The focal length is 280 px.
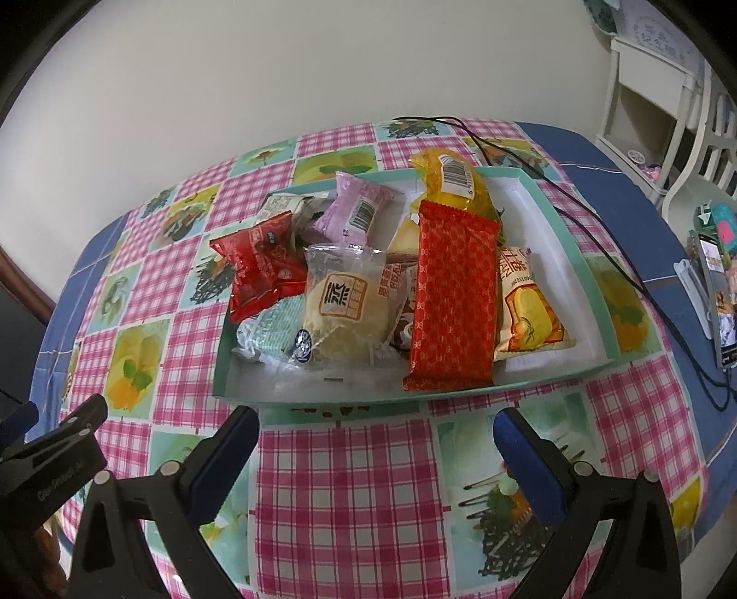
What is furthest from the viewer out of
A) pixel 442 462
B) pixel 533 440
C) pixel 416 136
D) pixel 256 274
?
pixel 416 136

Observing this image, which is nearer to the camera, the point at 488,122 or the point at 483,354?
the point at 483,354

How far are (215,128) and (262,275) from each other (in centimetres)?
43.3

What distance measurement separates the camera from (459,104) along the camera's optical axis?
0.374 meters

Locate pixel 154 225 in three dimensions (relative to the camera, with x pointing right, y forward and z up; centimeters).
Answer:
(-38.1, 36.1, 17.3)

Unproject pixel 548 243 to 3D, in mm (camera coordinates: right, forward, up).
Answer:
(167, 227, 78)

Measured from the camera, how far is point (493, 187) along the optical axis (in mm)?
272

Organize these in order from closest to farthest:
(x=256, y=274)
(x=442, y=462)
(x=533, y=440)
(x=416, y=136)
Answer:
1. (x=533, y=440)
2. (x=442, y=462)
3. (x=256, y=274)
4. (x=416, y=136)

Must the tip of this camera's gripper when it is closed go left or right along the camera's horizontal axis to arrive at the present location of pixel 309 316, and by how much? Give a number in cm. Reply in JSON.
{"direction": "left", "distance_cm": 3.8}

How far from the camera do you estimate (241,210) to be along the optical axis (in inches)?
12.51

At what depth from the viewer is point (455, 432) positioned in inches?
6.60

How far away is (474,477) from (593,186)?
1.315 ft

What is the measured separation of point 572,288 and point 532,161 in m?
0.225

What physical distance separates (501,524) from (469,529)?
0.81 inches

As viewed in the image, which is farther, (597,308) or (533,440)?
(597,308)

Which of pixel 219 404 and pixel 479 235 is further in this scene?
pixel 219 404

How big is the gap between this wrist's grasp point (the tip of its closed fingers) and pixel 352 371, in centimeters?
4.1

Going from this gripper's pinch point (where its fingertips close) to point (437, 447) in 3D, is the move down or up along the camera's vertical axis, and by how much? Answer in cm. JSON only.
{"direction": "down", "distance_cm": 4.1}

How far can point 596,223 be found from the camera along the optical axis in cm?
24.0

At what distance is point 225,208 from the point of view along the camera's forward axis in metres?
0.329

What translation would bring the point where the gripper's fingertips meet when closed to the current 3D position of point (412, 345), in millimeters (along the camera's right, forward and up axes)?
(21, 32, 25)

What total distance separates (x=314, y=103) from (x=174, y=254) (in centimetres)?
33.3

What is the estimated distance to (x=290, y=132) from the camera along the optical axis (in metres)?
0.402

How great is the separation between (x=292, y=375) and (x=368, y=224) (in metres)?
0.139

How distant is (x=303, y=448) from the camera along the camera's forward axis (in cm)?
17.5

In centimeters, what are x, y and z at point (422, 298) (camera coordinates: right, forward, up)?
(2.8, 16.3, 1.5)

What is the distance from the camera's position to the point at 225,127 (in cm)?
37.3
